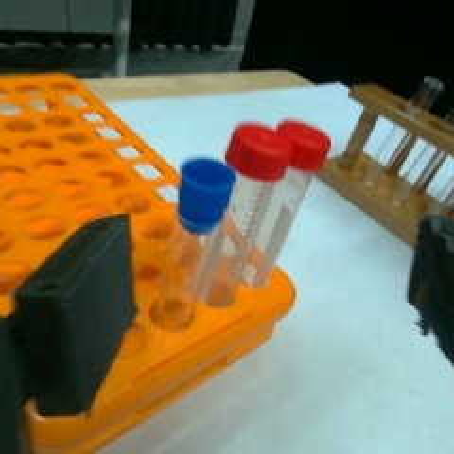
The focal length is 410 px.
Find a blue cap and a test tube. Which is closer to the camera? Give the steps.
Blue cap: at (209, 174), depth ≈ 12.3 cm
Test tube: at (400, 140), depth ≈ 33.1 cm
Comparison: 12.3 < 33.1
Closer: blue cap
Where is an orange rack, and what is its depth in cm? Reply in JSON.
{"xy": [17, 161], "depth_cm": 21.3}
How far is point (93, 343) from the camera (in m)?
0.074
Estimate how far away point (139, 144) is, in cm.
25.3
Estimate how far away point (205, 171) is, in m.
0.123
